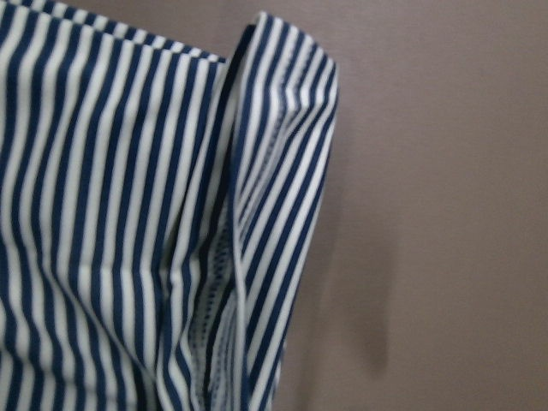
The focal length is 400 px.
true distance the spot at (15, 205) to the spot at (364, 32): 0.148 meters.
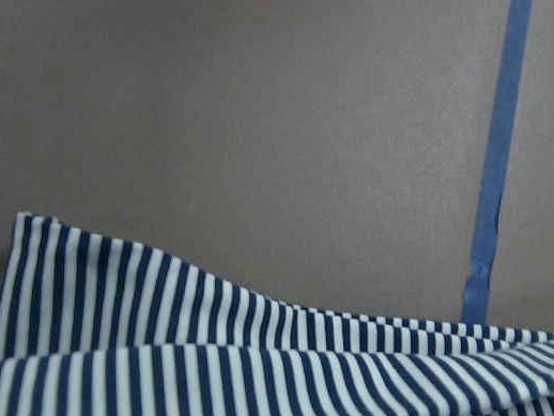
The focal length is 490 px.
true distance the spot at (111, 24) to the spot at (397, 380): 0.170 meters.
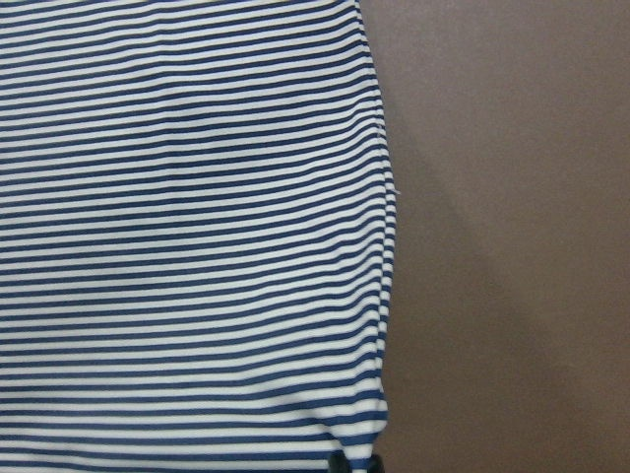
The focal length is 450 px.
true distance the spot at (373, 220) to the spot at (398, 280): 0.035 meters.
